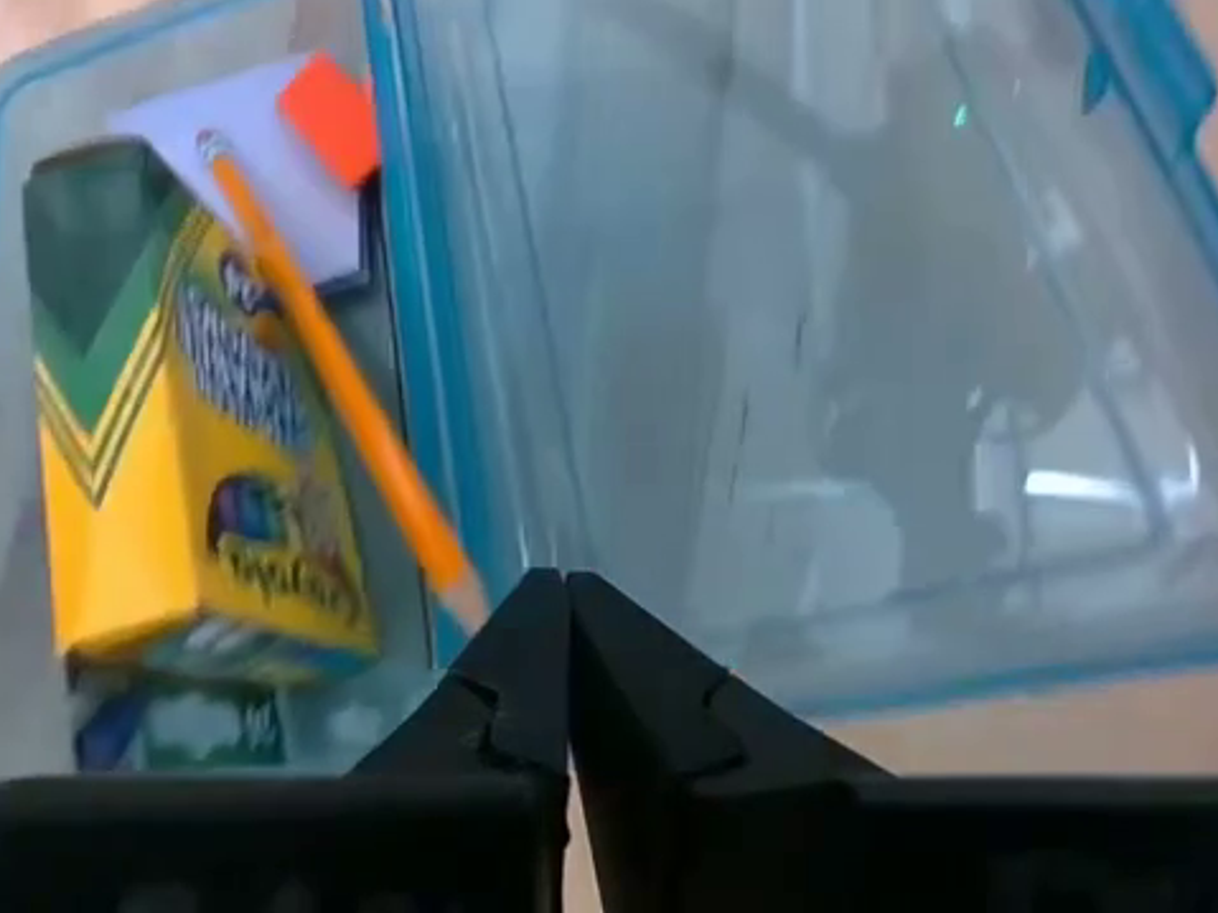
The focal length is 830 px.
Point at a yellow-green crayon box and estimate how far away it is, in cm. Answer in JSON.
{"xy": [202, 540], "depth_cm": 13.5}
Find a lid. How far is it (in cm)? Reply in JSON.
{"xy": [858, 367], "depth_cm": 18.5}
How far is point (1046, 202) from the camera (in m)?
0.18
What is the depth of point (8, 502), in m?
0.24
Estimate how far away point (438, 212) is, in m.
0.22
